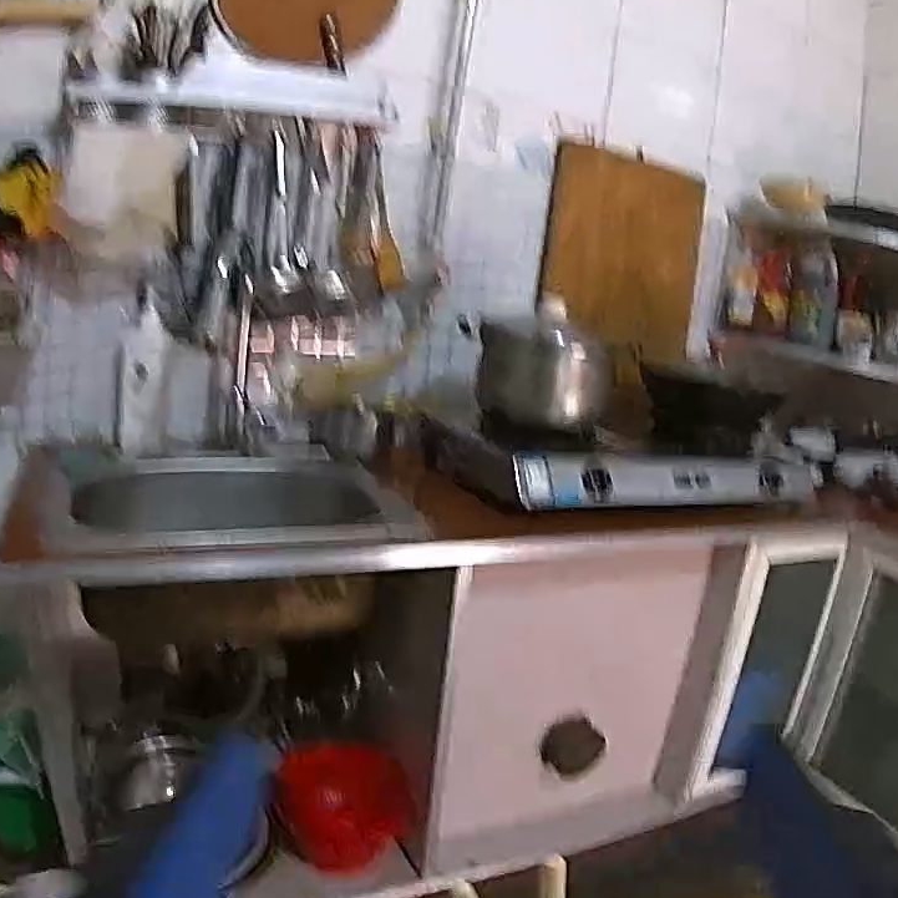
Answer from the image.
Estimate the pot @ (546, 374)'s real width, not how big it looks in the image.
222 mm.
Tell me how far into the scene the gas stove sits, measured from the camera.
1126 mm.
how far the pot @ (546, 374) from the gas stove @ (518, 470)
198 mm.
